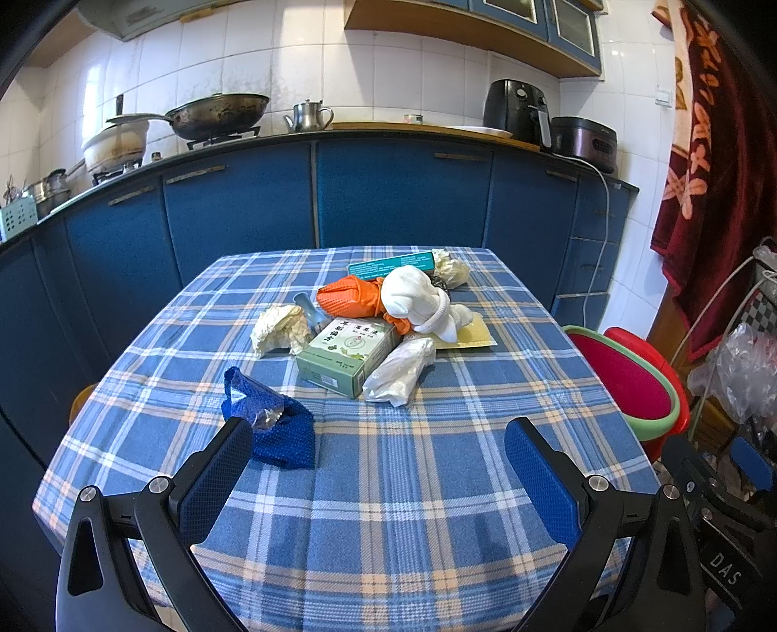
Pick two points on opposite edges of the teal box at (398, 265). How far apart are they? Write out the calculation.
Actual span ≈ 8.9 cm
Edges: (348, 272), (433, 261)
Span in pixels = √((433 - 348)² + (272 - 261)²) = 86 px
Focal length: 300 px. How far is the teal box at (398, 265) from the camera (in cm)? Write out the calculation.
Depth = focal length × actual span / span in pixels = 300 × 8.9 / 86 = 31.0 cm
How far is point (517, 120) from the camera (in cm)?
77.3
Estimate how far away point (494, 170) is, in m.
0.700
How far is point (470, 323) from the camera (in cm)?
29.4
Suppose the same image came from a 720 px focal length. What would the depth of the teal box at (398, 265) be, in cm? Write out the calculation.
Depth = focal length × actual span / span in pixels = 720 × 8.9 / 86 = 74.5 cm
